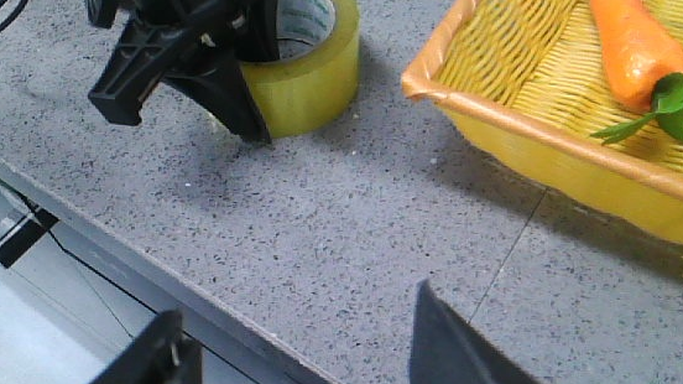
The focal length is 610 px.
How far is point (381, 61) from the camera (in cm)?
41.7
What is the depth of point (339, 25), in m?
0.367
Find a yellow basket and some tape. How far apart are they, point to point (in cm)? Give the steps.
Yellow basket: at (509, 65), depth ~ 35.7 cm
Tape: at (306, 89), depth ~ 35.2 cm
Difference in the image plane ~ 11.9 cm
Depth difference = 35.7 - 35.2 = 0.5 cm
Total distance = sqrt(difference in the image plane**2 + depth difference**2) = sqrt(11.9**2 + 0.5**2) = 11.9 cm
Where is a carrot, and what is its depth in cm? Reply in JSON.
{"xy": [641, 52], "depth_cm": 32.8}
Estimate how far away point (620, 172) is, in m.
0.253
